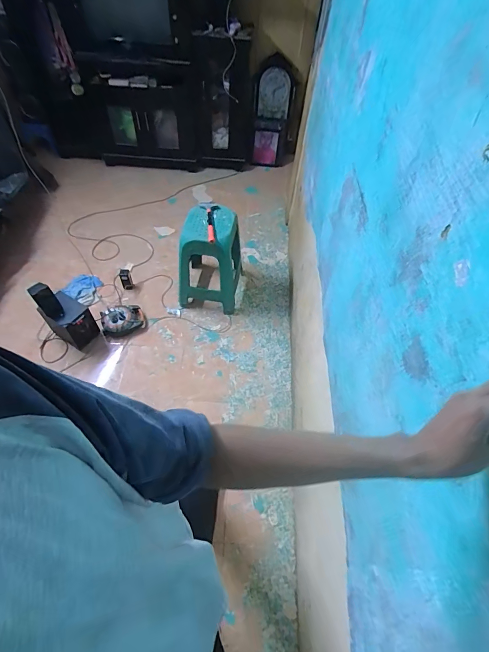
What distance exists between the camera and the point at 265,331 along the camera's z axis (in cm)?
195.2

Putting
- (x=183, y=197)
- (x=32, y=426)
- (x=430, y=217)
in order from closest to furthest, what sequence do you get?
(x=32, y=426), (x=430, y=217), (x=183, y=197)

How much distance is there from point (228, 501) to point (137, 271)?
1471 mm

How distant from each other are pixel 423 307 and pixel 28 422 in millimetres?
581

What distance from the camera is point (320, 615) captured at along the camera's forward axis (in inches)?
43.17

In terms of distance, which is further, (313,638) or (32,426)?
(313,638)

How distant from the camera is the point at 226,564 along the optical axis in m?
1.330

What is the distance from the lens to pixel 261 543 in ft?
4.527

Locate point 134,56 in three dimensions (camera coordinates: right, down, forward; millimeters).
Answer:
(-654, -1602, 2004)

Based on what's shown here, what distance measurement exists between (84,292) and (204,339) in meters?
0.750

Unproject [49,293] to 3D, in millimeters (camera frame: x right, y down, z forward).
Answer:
(-887, -146, 1537)

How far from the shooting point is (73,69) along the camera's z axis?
2020mm

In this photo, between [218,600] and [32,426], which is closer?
[32,426]

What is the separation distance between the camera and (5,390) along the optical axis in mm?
218

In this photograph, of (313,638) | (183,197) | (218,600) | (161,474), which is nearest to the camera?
(161,474)

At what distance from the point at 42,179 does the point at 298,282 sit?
1.733 meters

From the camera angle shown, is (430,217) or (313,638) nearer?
(430,217)

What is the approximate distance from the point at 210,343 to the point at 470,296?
1.514 meters

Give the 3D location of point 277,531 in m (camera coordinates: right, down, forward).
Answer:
(0.135, 0.853, 1.400)

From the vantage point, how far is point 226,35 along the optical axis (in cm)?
225.7

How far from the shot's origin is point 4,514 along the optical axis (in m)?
0.185

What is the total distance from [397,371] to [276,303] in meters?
1.432

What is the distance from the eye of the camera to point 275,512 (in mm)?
1419
